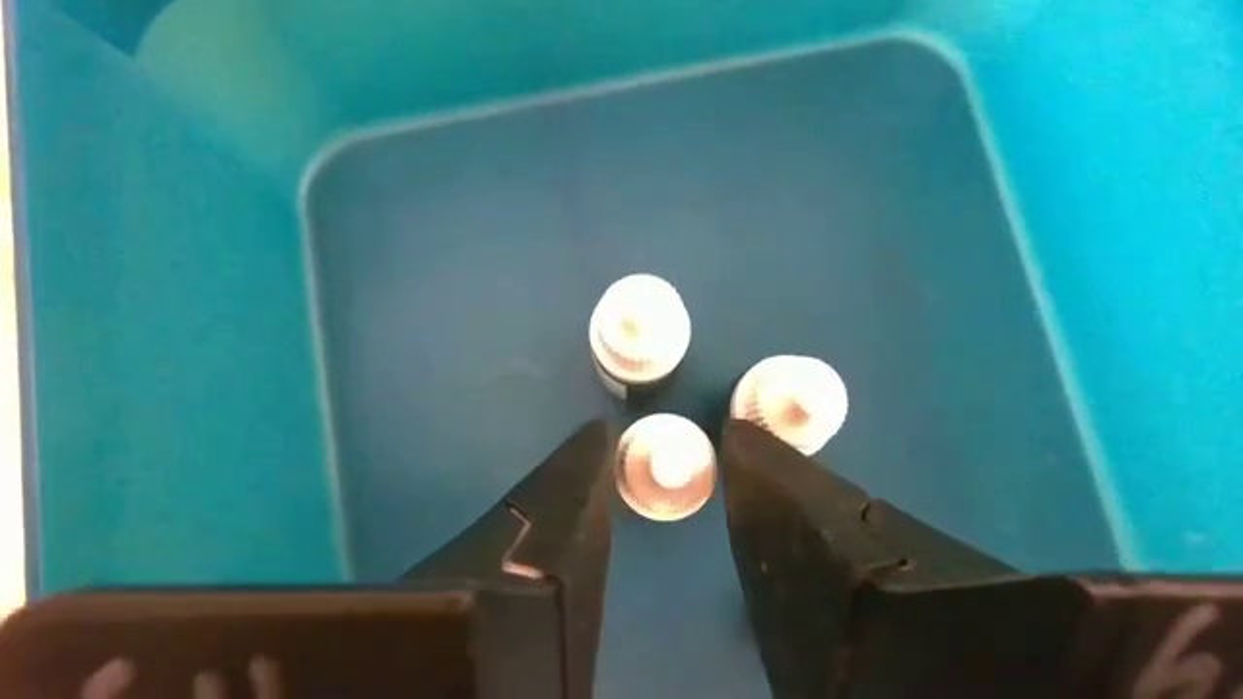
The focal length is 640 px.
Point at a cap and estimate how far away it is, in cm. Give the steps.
Location: (667, 468)
Edges: (666, 414), (666, 521)
Size in the image = 521 - 414 = 107 px
True size ~ 1.7 cm
Distance = focal length * true size / size in the image = 640 * 1.7 / 107 = 10.2 cm
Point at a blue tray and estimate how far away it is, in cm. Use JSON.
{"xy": [195, 292], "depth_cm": 11.2}
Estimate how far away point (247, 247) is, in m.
0.129
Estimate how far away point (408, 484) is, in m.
0.140
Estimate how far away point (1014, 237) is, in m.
0.148
